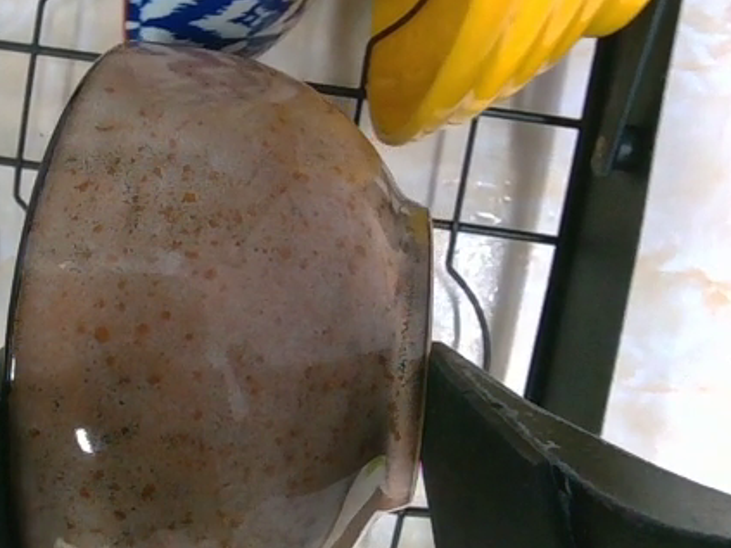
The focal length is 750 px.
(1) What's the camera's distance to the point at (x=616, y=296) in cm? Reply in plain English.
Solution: The camera's distance to the point at (x=616, y=296) comes out to 20.2 cm.
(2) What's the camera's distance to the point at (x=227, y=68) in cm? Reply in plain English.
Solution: The camera's distance to the point at (x=227, y=68) comes out to 14.1 cm.
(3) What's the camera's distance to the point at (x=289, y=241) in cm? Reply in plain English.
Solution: The camera's distance to the point at (x=289, y=241) comes out to 12.1 cm.
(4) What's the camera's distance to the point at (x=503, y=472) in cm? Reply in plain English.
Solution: The camera's distance to the point at (x=503, y=472) comes out to 10.1 cm.
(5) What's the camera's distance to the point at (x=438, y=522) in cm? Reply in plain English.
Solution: The camera's distance to the point at (x=438, y=522) comes out to 13.3 cm.
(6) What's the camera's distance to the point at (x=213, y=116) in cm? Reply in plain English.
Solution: The camera's distance to the point at (x=213, y=116) comes out to 12.7 cm.
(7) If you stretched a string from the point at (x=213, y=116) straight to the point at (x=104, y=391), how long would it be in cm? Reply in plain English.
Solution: The point at (x=213, y=116) and the point at (x=104, y=391) sit about 5.1 cm from each other.
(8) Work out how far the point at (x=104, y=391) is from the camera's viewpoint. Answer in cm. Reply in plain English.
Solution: The distance between the lens and the point at (x=104, y=391) is 10.8 cm.
